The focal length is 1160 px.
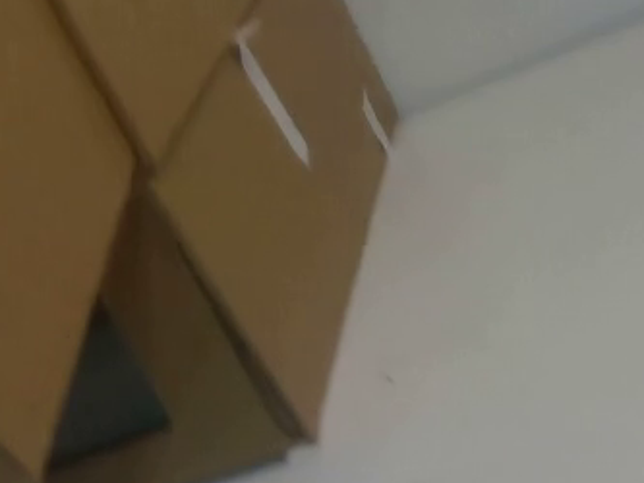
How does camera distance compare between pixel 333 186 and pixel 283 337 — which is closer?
pixel 283 337

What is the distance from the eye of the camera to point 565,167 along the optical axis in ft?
2.15

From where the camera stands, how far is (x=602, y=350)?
1.601ft

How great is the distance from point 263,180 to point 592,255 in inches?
6.39

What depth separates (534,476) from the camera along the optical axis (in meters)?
0.44

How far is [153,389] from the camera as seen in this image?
1.760 feet

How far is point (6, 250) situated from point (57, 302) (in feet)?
0.09

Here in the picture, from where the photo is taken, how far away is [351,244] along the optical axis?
0.66 m

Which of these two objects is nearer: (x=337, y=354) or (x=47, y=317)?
(x=47, y=317)

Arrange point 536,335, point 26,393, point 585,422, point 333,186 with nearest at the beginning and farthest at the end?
point 26,393, point 585,422, point 536,335, point 333,186

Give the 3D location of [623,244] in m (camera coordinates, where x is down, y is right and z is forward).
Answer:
(0.001, 0.144, 0.554)

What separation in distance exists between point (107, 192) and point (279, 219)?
0.13 metres

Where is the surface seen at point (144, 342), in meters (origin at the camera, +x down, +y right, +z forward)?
(0.045, -0.079, 0.523)

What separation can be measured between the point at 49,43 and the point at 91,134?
0.04 m

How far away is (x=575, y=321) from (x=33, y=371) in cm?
24.6

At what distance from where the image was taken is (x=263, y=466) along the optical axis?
21.49 inches

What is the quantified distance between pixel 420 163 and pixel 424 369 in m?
0.25

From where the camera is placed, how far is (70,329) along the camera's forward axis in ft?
1.35

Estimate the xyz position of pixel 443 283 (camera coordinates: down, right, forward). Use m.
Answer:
(0.022, 0.064, 0.609)

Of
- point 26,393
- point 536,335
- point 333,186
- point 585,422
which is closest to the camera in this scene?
point 26,393

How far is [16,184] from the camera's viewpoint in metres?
0.40

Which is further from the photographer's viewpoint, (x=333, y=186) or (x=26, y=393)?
(x=333, y=186)

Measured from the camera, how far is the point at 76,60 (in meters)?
0.47
